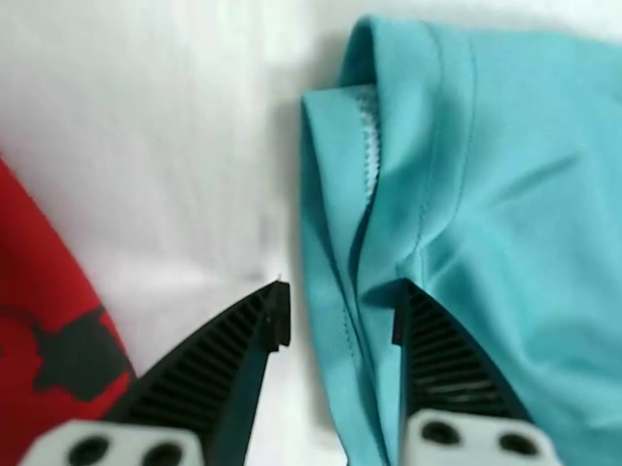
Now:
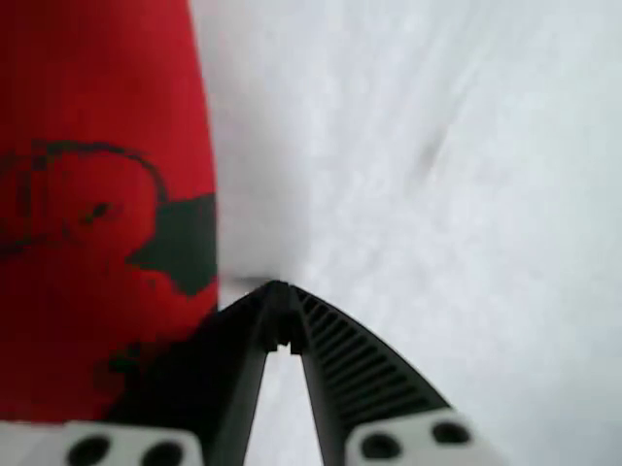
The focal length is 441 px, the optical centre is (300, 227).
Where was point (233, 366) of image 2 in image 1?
on the gripper
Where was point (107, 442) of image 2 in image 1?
on the gripper
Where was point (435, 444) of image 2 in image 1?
on the gripper
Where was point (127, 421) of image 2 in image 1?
on the gripper
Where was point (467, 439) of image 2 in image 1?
on the gripper
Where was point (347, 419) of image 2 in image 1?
on the gripper
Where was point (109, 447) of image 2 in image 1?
on the gripper
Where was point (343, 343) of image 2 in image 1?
on the gripper
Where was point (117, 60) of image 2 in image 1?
out of view
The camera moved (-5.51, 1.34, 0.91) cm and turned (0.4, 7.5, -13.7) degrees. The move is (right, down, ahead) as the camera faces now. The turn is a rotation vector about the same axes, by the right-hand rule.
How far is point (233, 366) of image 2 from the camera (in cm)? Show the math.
Same point in image 1: it moves with the camera, so can't triangulate
Depth by eye ≈ 9.4 cm
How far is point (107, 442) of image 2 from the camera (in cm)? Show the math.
Same point in image 1: it moves with the camera, so can't triangulate
Depth by eye ≈ 7.1 cm
